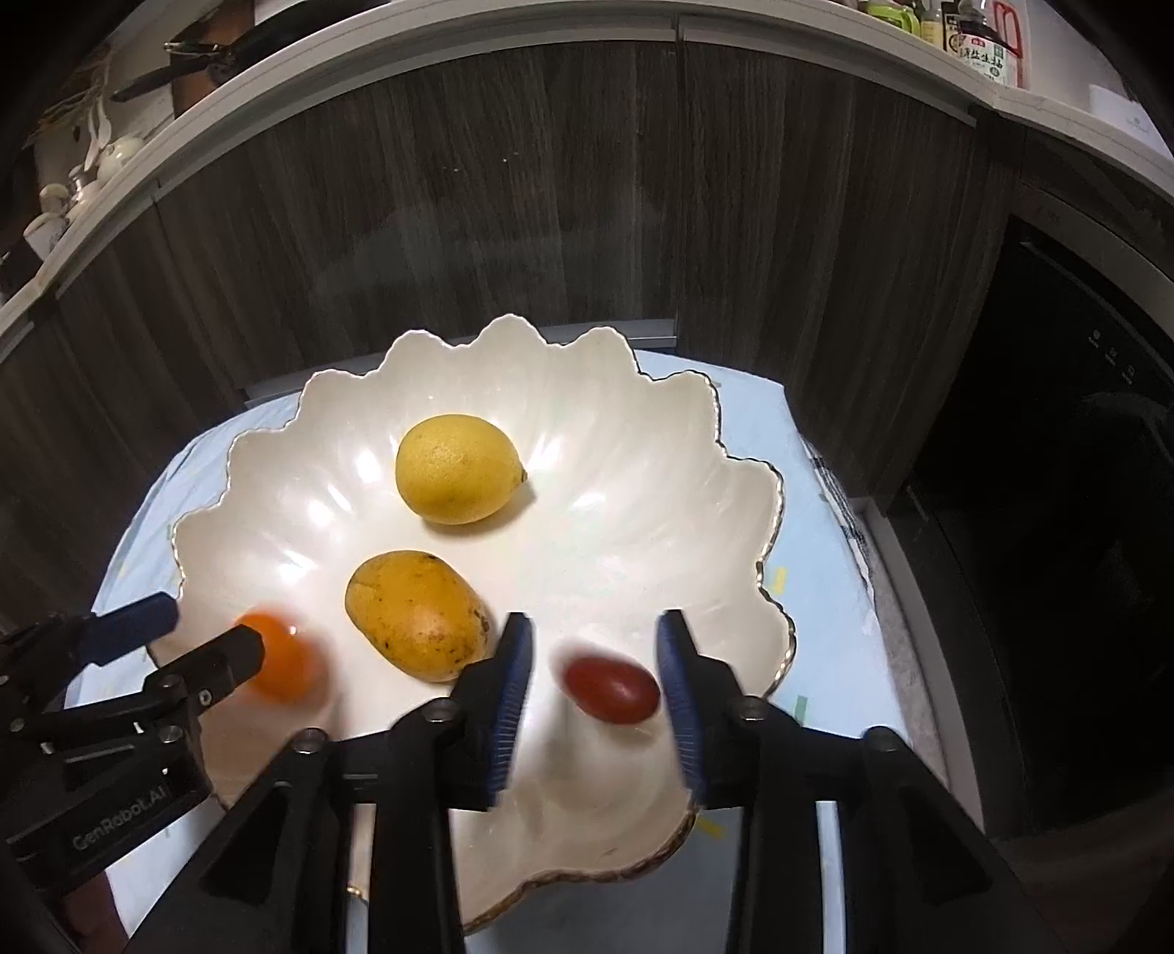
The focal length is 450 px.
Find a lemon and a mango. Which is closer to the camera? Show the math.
Lemon: pixel (458, 470), depth ≈ 19.6 cm
Mango: pixel (416, 615), depth ≈ 16.1 cm
Depths: 16.1 < 19.6
Closer: mango
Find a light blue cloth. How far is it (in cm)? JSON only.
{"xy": [821, 660], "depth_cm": 17.0}
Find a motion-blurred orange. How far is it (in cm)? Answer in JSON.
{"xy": [282, 664], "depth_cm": 14.9}
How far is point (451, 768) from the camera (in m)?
0.063
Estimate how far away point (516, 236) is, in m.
0.386
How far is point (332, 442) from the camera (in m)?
0.239
